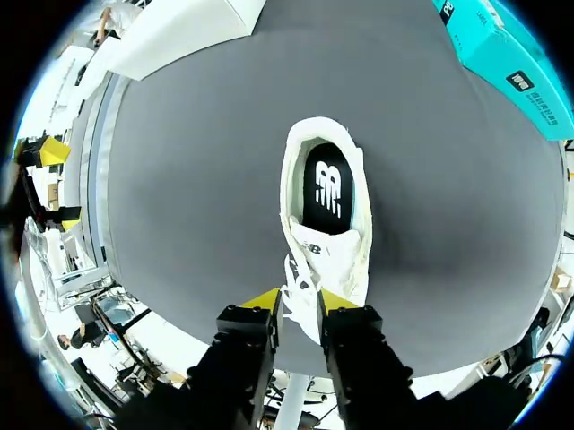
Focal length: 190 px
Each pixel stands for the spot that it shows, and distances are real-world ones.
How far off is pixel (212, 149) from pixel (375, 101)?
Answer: 0.251 m
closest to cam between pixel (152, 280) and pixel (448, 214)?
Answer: pixel (448, 214)
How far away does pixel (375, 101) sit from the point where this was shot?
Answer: 0.205 m
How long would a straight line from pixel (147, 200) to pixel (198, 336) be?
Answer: 0.344 m
